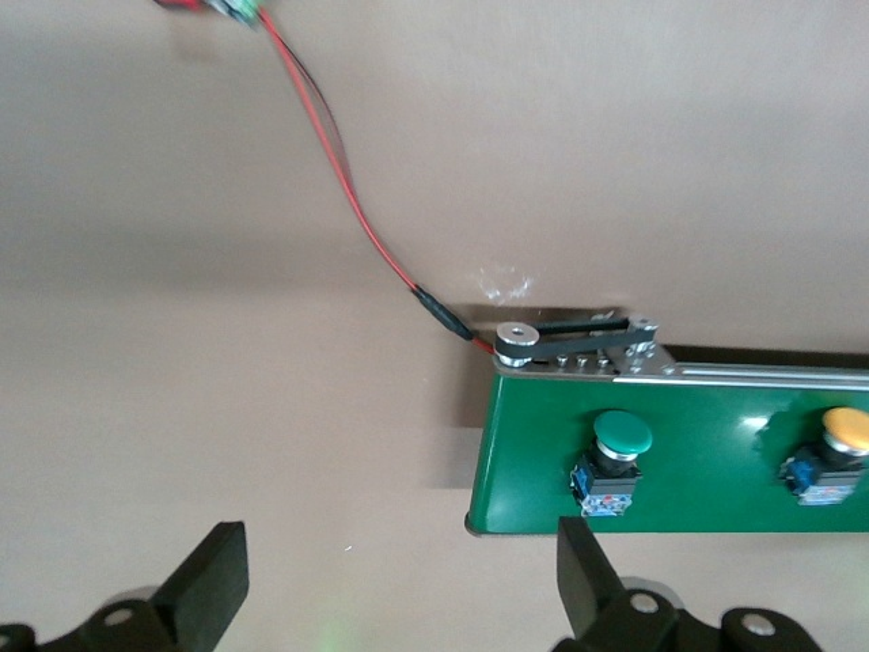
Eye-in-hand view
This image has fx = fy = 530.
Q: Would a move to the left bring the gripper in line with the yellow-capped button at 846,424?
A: No.
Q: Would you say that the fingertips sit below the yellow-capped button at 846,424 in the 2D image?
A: Yes.
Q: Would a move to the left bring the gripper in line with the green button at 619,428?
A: No.
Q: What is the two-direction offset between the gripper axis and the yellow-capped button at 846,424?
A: 0.301 m to the right; 0.022 m down.
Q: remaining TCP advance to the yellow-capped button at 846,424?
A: 0.208 m.
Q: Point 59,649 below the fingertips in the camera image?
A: Yes.
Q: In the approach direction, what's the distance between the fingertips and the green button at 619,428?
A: 0.193 m.
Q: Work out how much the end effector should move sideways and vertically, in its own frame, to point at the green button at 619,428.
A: 0.134 m to the right; 0.021 m down.
